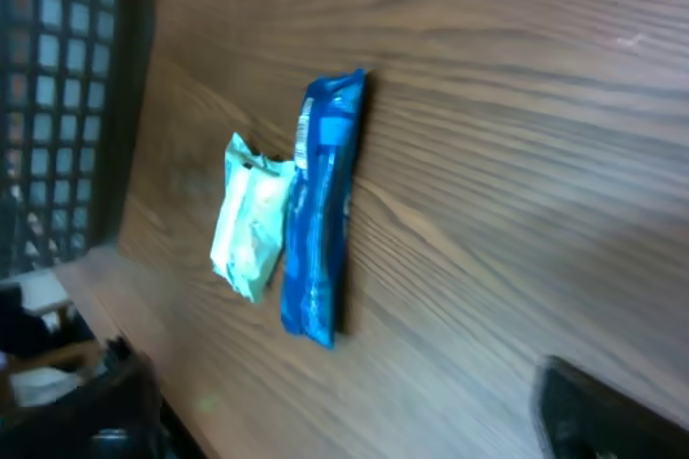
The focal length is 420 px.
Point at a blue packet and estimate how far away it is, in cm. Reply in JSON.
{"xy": [330, 107], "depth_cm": 26.9}
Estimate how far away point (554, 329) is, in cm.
22.7
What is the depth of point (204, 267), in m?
0.43
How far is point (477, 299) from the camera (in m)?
0.25
